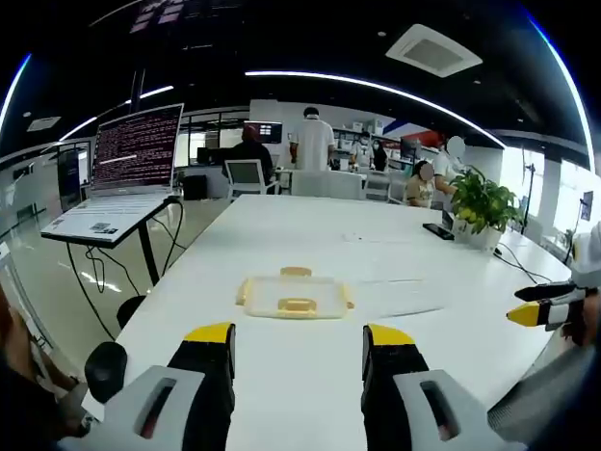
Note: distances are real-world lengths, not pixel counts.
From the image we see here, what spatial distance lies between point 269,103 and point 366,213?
5.48m

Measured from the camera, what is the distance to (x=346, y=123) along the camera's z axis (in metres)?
5.38

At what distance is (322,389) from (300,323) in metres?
0.12

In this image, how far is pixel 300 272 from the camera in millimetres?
385

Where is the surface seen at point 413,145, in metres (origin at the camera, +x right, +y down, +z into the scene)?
(2.662, -1.917, 4.006)

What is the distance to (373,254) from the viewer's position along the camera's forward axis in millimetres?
534

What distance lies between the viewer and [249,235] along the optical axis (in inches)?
23.71

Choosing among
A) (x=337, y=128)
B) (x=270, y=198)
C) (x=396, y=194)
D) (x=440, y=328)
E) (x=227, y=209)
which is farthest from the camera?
(x=337, y=128)

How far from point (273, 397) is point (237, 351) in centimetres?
8.5

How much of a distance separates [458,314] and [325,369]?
0.30 metres

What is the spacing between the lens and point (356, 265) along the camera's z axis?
18.78 inches

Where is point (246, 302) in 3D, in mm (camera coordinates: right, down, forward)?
(-95, 133, 328)

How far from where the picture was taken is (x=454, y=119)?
14.199 ft

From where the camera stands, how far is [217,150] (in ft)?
14.53

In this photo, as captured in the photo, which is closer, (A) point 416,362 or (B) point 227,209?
(A) point 416,362

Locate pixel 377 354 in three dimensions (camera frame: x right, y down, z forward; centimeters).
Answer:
(3.4, 5.7, 7.3)

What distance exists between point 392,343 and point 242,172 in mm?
2329

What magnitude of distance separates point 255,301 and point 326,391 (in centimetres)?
19.8

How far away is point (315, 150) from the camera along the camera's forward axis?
2.53 m

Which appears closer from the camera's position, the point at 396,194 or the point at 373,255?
the point at 373,255

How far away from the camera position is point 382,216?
0.93 metres

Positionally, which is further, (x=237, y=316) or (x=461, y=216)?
(x=461, y=216)

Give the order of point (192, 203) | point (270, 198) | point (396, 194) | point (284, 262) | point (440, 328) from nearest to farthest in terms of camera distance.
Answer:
point (440, 328) < point (284, 262) < point (270, 198) < point (396, 194) < point (192, 203)
